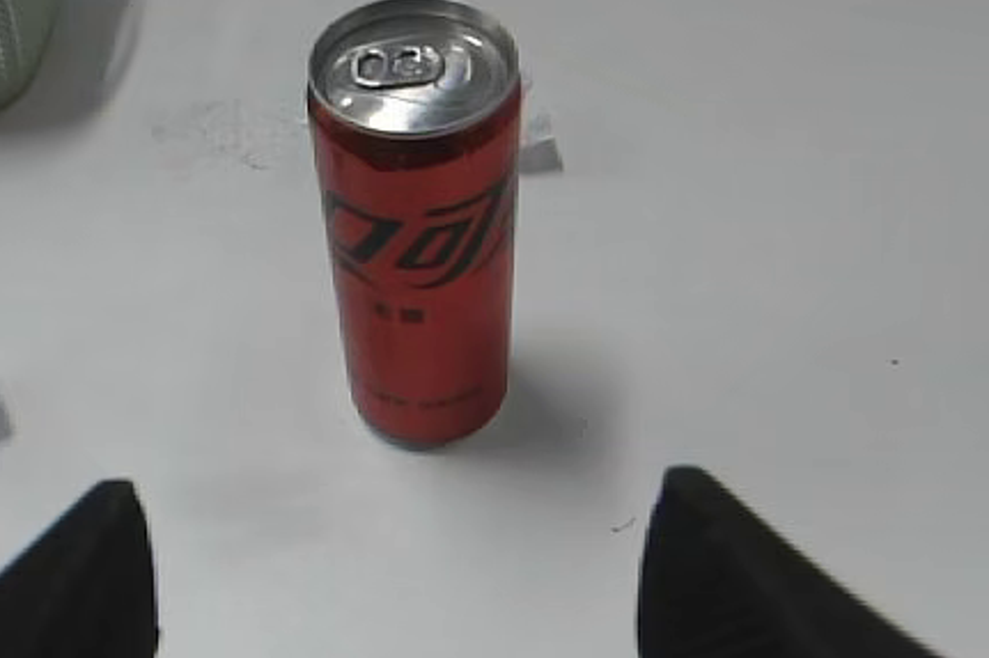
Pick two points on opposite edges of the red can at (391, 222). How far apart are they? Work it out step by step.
Real span ≈ 5.1 cm
Edge pixels: (326, 222), (512, 222)
Apparent span = 512 - 326 = 186 px
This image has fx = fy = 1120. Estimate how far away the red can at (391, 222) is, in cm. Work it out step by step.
Distance = focal length * real span / apparent span = 1120 * 5.1 / 186 = 30.7 cm
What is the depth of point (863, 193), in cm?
44.8
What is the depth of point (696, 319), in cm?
41.2
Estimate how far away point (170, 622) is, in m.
0.348
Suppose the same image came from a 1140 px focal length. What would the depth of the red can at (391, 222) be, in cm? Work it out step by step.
Distance = focal length * real span / apparent span = 1140 * 5.1 / 186 = 31.3 cm
